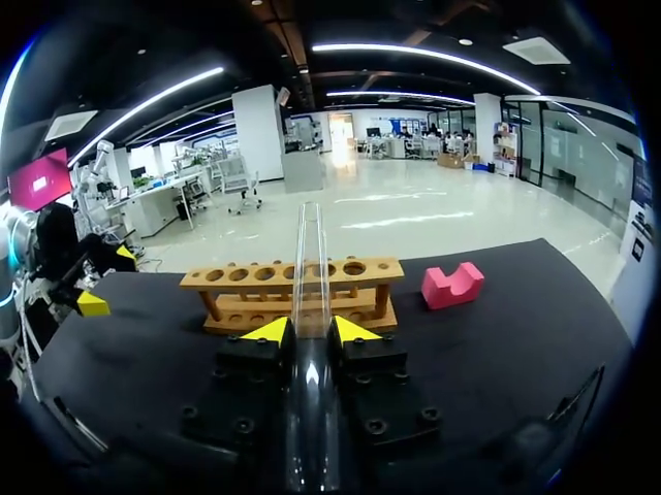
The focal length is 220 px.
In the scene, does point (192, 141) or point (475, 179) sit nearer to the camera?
point (475, 179)

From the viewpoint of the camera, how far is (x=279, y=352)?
2.88 inches

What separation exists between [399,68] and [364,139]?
239.7 cm

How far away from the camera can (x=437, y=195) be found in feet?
10.223

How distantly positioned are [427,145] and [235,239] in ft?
19.237

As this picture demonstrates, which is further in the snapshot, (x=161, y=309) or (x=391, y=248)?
(x=391, y=248)

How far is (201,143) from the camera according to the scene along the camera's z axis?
5249 millimetres

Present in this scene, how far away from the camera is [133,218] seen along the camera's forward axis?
270.3 cm

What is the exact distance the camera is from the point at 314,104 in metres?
5.280

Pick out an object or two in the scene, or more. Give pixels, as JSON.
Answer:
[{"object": "tube", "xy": [310, 258]}]

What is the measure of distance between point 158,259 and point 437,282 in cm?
282.3

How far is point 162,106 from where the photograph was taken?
342.9 cm

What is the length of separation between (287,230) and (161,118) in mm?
5110

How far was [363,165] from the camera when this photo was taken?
5.136 meters

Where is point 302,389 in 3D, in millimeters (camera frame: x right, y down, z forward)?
(-7, 67, 81)

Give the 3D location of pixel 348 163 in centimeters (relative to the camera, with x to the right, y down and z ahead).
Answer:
(80.8, -198.8, 538.6)

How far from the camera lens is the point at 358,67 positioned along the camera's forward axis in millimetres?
3620

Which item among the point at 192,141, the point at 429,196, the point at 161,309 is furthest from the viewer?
the point at 192,141
